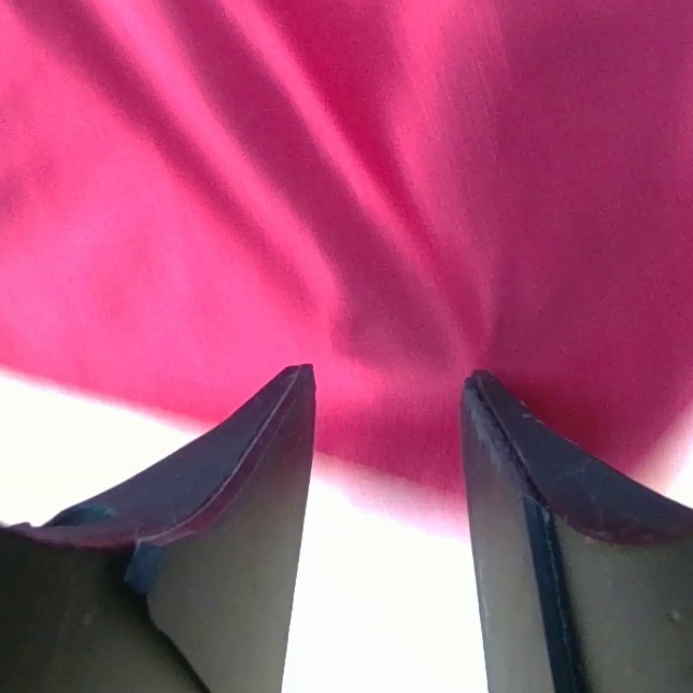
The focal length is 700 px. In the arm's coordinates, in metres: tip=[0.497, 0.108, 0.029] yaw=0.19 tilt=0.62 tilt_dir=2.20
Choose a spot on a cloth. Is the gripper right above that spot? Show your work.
Cloth: at (193, 153)
Where the gripper would land: (393, 370)
Error right in the image: about -0.044 m
Error up in the image: about 0.047 m
Image right, in the arm's axes = (cos(yaw), sin(yaw)) = (cos(0.19), sin(0.19)) = (0.982, 0.189)
Image up, in the arm's axes = (-sin(yaw), cos(yaw)) = (-0.189, 0.982)
Move = error right * image right + error up * image up = -0.044 * (0.982, 0.189) + 0.047 * (-0.189, 0.982) = (-0.052, 0.038) m
New position = tip + move = (0.497, 0.108) + (-0.052, 0.038) = (0.445, 0.146) m
Distance to move = sqrt((-0.052)^2 + 0.038^2) = 0.064 m
Lined up (within 0.02 m)? 0.064 >= 0.02, so no
